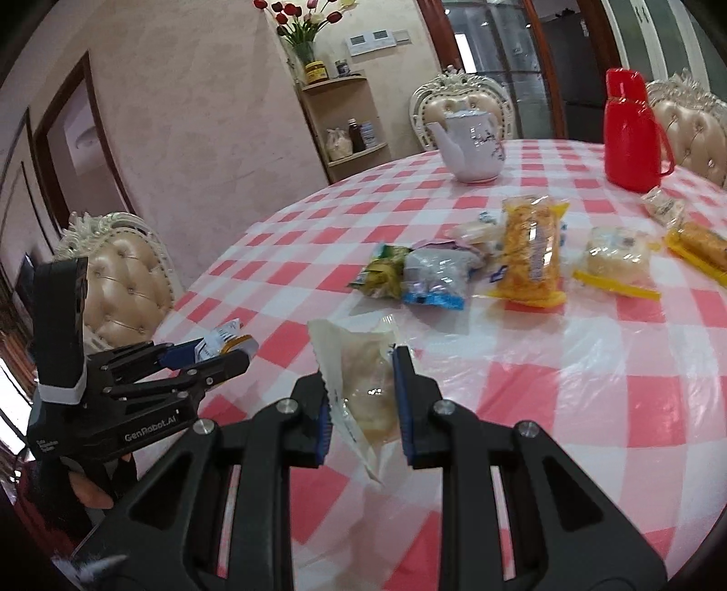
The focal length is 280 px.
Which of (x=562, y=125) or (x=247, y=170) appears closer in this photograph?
(x=247, y=170)

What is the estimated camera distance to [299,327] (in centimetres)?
28.1

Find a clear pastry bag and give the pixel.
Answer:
[363,390]

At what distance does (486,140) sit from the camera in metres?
0.424

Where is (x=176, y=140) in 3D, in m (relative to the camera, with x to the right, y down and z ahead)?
(-0.830, -0.627, 0.881)

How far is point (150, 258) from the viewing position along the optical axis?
29.53 inches

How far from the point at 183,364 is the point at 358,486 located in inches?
6.27

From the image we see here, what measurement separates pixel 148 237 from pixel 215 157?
0.438m

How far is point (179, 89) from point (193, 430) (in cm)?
134.3

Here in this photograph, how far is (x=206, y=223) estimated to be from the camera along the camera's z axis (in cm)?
110.6

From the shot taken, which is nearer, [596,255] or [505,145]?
[596,255]

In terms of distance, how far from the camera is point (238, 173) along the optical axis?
1.006 m

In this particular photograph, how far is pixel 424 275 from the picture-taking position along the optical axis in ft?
0.758

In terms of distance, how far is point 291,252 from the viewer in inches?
18.05

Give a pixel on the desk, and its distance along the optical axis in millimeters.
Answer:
(590, 386), 128 millimeters

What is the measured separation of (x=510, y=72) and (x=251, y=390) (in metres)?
1.858

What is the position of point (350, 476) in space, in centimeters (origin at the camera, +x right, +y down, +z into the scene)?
(-1.0, 11.7, 14.0)

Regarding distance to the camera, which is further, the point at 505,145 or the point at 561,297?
the point at 505,145

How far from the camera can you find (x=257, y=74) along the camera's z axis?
795 mm
